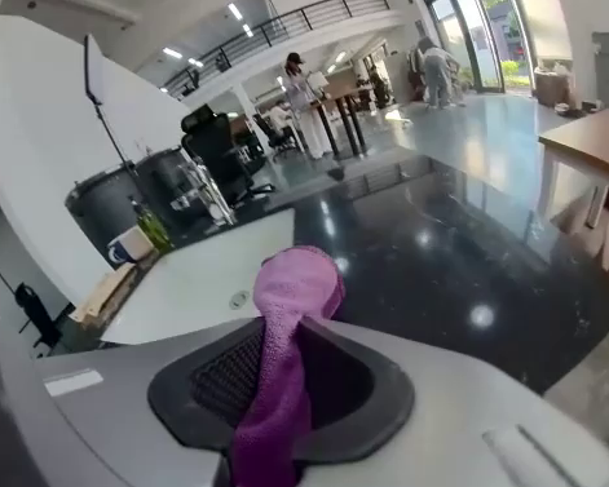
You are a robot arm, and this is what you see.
**Question:** is point (226,370) nearer to camera compared to point (322,43)
**Answer:** yes

**Question:** Depth reading at point (299,80) (centimeters)?
**Answer:** 204.1

**Question:** Can you estimate how far point (107,224) is from point (322,43) (centimeters)?
**Answer:** 565.5

**Question:** camera to point (292,373) distance pls
Measure in centimeters.
**Answer:** 10.5

**Question:** How far does point (264,299) lie from the point of view of this shot (centimeters)?
**Answer:** 11.0

